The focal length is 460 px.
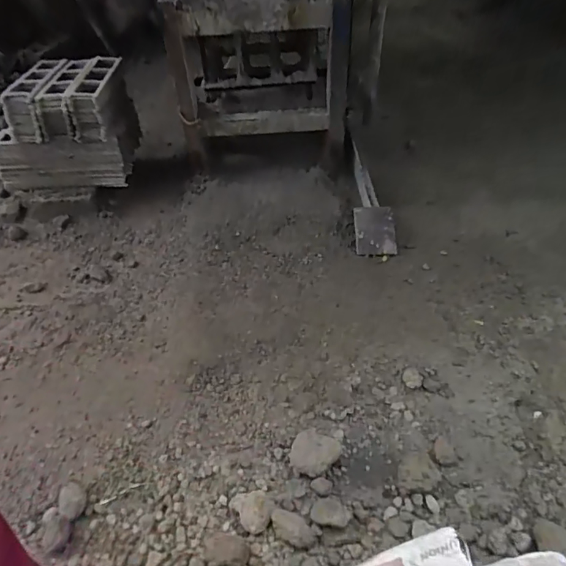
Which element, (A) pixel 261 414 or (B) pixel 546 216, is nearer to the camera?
(A) pixel 261 414

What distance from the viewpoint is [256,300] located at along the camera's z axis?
1.223 meters

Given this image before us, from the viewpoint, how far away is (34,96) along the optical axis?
1.382 m

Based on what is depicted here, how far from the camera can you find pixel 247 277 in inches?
50.63

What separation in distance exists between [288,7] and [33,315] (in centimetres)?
111.8

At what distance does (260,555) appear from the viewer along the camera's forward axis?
799 mm

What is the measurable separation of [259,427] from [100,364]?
0.447 metres

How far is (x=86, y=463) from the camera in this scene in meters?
0.962

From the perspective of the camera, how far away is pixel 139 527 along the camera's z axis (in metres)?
0.864

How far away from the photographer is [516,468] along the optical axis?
868mm

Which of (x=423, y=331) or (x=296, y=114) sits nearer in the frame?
(x=423, y=331)

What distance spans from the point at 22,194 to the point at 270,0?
3.568ft

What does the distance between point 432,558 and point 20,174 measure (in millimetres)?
1604

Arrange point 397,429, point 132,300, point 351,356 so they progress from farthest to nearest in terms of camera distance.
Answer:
point 132,300 > point 351,356 > point 397,429

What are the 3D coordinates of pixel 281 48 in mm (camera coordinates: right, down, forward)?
(-6, -924, 1795)

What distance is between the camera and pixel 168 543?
0.836m

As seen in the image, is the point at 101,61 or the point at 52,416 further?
the point at 101,61

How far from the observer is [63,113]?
4.584 ft

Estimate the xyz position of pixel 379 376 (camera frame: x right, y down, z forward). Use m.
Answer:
(0.223, 0.216, 1.053)

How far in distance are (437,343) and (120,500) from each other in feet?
2.550

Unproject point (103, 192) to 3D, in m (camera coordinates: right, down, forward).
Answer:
(-0.621, -0.313, 1.581)

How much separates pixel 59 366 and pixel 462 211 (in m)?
1.338

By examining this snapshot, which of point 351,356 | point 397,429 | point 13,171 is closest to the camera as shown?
point 397,429
